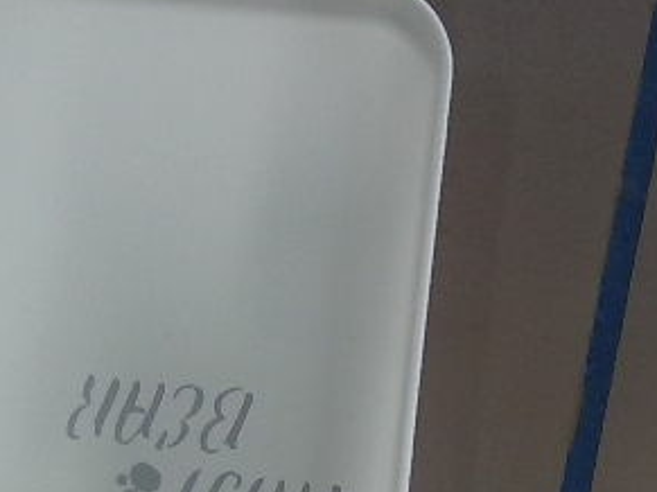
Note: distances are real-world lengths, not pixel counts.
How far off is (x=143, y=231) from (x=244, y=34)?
0.262 feet

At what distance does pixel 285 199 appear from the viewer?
1.231 feet

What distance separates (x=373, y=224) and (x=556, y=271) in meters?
0.067

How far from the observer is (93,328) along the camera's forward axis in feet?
1.241

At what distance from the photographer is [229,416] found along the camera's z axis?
1.216 feet

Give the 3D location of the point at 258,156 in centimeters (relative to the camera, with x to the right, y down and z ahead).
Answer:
(-2.5, -3.2, 37.7)

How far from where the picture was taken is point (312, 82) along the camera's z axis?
37.7 cm

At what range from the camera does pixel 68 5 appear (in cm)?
38.9

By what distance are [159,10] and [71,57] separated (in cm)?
3.7

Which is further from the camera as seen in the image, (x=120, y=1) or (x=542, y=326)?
(x=120, y=1)

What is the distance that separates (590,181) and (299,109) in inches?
4.20

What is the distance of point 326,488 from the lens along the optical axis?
0.365 metres

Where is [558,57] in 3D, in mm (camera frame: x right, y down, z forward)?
(82, -67, 372)

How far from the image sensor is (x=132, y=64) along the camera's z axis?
1.263 ft

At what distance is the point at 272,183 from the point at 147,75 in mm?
61

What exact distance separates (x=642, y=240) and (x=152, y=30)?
7.52 inches

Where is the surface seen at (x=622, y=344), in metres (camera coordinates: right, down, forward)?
(0.103, 0.034, 0.361)

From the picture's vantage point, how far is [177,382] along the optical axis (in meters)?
0.374

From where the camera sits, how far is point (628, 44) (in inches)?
14.59
